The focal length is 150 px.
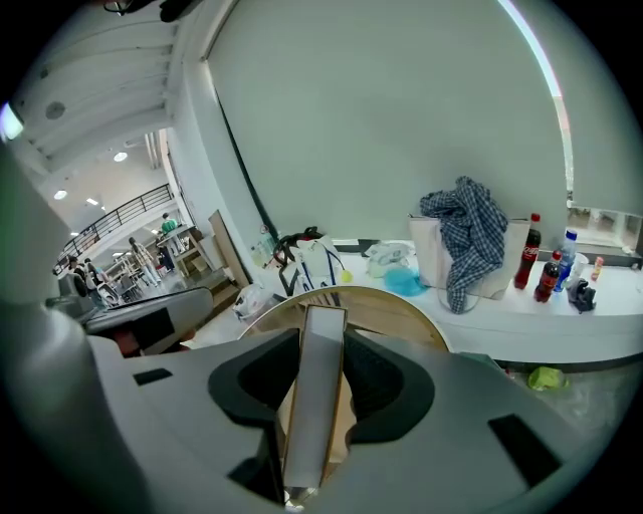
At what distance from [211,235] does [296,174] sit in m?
1.95

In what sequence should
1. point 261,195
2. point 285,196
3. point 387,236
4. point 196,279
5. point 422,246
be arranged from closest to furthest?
point 422,246 → point 387,236 → point 285,196 → point 261,195 → point 196,279

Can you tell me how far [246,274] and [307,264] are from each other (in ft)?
3.59

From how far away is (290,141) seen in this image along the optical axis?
68.0cm

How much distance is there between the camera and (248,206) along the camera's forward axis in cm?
117.2

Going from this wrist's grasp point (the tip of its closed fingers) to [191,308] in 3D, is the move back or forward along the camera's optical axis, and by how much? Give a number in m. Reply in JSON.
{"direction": "back", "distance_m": 0.019}

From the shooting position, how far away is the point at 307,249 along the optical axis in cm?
69.9

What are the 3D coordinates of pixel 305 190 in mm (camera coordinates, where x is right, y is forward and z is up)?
(-73, 799, 362)

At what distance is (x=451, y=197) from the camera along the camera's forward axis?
11.98 inches

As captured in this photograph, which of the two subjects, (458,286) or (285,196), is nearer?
(458,286)

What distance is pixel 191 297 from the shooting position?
90 mm

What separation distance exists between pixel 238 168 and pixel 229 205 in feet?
1.09

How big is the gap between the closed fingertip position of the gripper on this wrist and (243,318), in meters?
0.98

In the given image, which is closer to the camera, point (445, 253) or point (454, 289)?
point (454, 289)

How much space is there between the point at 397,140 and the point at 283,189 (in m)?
0.71

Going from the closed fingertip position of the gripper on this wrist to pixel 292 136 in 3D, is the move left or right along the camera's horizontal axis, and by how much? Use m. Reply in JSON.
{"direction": "left", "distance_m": 0.128}

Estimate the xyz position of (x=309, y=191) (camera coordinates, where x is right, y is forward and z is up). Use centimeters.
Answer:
(-5.0, 78.4, 34.9)

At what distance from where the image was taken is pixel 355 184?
0.60 metres

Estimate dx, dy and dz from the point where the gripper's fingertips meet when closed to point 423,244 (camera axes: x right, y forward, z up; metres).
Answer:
(0.341, 0.322, 0.088)

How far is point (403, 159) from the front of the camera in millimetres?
425

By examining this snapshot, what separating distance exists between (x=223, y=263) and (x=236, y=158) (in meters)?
1.48

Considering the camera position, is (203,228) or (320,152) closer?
(320,152)

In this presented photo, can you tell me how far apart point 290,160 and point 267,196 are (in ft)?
1.31

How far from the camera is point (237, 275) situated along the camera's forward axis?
173.4 centimetres

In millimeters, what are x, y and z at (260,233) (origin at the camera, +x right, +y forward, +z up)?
(-509, 1261, 191)

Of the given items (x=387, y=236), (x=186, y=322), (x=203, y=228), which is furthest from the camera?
(x=203, y=228)

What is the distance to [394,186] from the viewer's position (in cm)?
49.7
